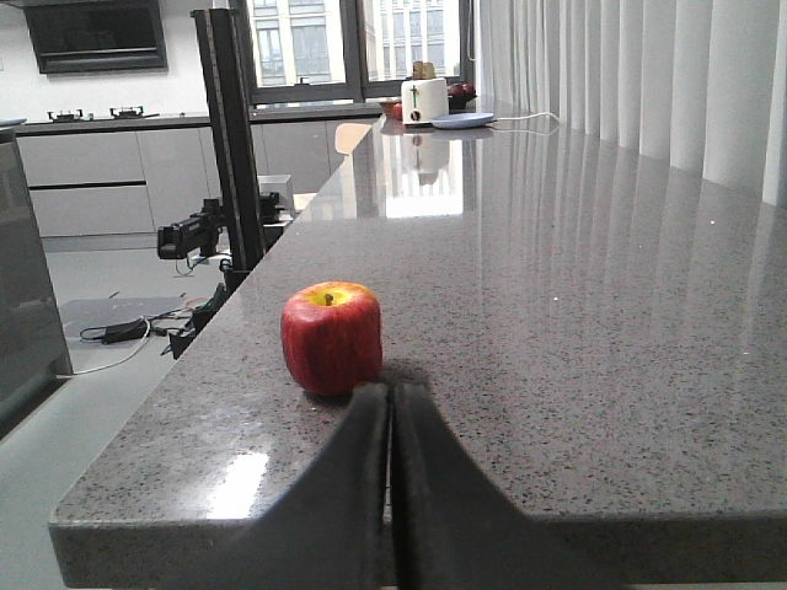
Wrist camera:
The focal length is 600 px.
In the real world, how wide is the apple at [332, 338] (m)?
0.062 m
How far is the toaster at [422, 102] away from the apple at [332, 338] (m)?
1.995 m
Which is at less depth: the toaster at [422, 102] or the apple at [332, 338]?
the apple
